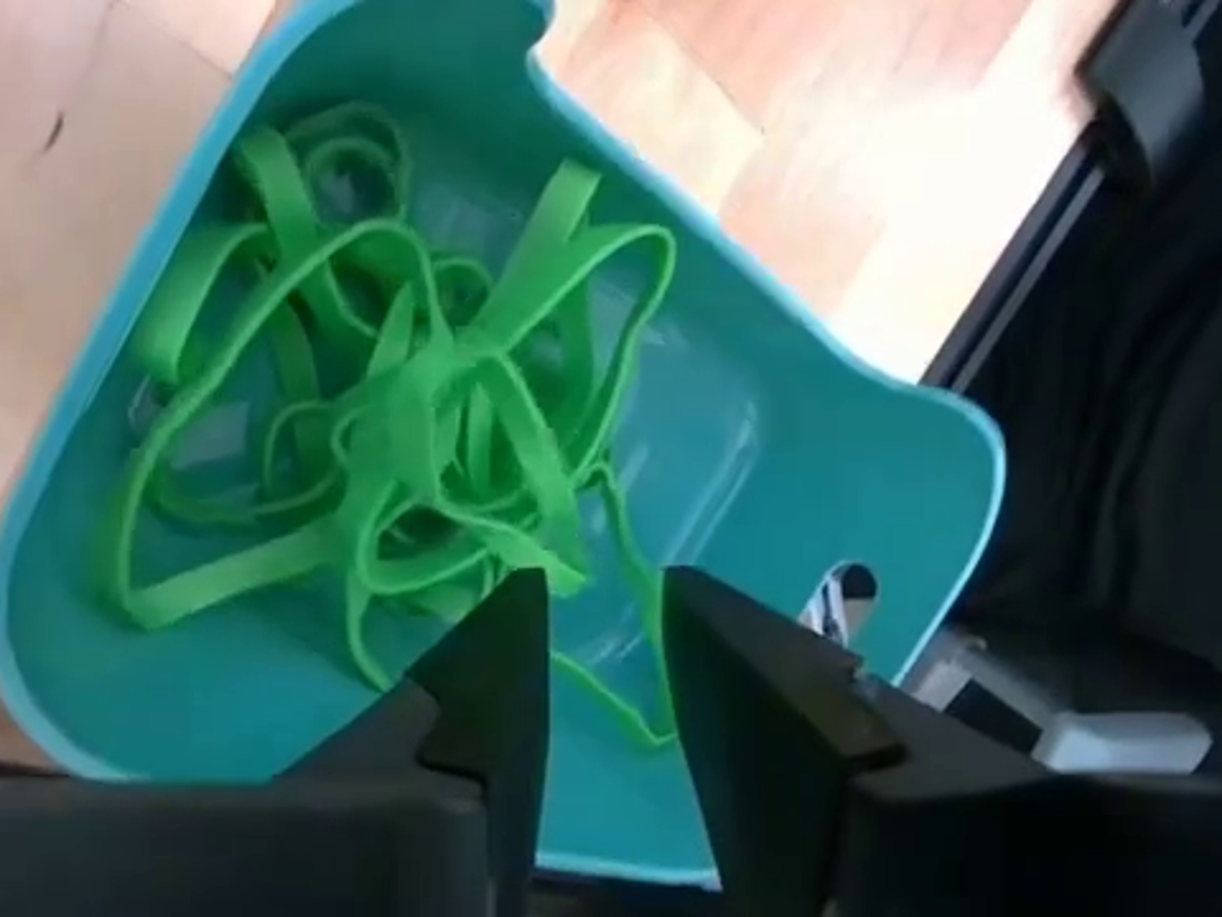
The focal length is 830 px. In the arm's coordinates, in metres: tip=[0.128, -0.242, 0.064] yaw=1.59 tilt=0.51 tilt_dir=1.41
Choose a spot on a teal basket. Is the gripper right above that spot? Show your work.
Teal basket: at (808, 467)
Spot straight below the gripper: (464, 485)
Gap right in the image ≈ 0.088 m
Gap up in the image ≈ -0.017 m, ignoring height (the point only appears above the landing spot because of the viewpoint)
Image right, in the arm's axes = (cos(yaw), sin(yaw)) = (cos(1.59), sin(1.59)) = (-0.019, 1.000)
Image up, in the arm's axes = (-sin(yaw), cos(yaw)) = (-1.000, -0.019)
Move = gap right * image right + gap up * image up = 0.088 * (-0.019, 1.000) + (-0.017) * (-1.000, -0.019) = (0.015, 0.088) m
New position = tip + move = (0.128, -0.242) + (0.015, 0.088) = (0.143, -0.154) m
Distance to move = sqrt(0.015^2 + 0.088^2) = 0.089 m
Lined up (within 0.02 m)? 0.089 >= 0.02, so no
